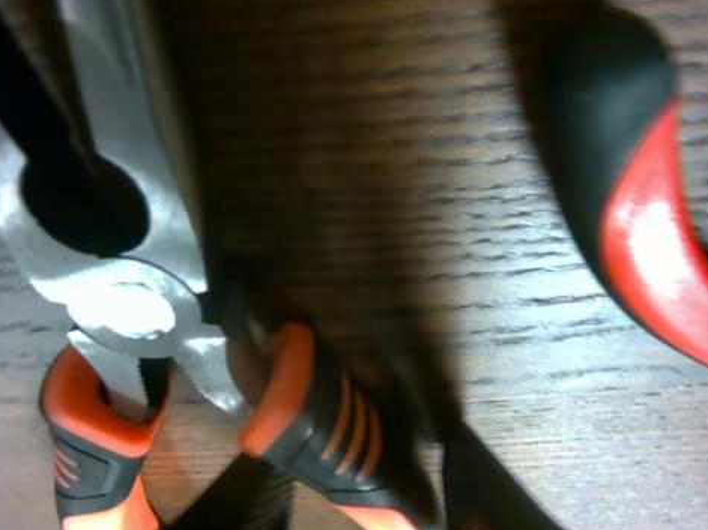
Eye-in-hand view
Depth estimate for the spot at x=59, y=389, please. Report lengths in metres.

Roughly 0.071 metres from the viewpoint.

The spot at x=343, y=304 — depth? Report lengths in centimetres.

It's about 7.6 centimetres away.

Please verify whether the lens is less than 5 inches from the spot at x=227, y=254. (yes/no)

Yes.

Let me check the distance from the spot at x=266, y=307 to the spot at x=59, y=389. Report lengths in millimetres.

The distance is about 32 millimetres.

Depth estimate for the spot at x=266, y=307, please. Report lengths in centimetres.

I'd estimate 7.7 centimetres.

